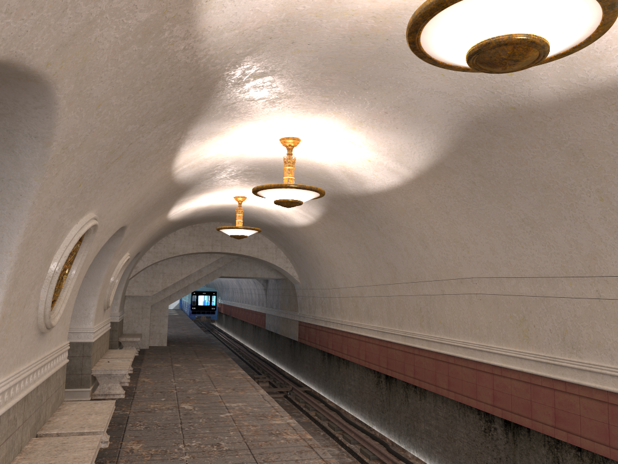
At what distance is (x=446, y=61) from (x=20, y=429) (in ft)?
14.5

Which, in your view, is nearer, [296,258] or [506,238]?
[506,238]

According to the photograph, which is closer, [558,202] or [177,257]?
[558,202]

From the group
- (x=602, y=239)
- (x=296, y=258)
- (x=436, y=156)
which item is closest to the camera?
(x=602, y=239)

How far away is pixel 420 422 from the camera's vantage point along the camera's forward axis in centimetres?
955

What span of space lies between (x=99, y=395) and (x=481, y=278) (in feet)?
21.9

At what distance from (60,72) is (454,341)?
23.7ft

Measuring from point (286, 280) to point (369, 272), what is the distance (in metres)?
8.87

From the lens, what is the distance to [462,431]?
8253mm

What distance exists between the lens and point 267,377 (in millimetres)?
18372

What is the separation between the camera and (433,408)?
30.1 ft

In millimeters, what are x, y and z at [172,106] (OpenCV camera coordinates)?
(-1157, -1060, 4529)

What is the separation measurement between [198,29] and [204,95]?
142 cm

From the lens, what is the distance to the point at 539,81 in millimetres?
4489

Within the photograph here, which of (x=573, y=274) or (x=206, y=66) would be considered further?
(x=573, y=274)

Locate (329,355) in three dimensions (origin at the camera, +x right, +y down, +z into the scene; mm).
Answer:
(575, 3407, 14773)

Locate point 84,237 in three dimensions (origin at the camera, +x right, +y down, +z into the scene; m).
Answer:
(-2.34, 0.05, 5.58)

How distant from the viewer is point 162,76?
3737mm

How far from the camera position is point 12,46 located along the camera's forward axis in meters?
2.03

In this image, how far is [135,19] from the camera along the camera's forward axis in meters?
2.72

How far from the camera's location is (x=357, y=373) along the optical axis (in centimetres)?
1267

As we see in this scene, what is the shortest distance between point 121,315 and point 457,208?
11.8 m

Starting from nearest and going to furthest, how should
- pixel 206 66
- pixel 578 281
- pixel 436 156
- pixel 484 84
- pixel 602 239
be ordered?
pixel 206 66 → pixel 484 84 → pixel 602 239 → pixel 578 281 → pixel 436 156
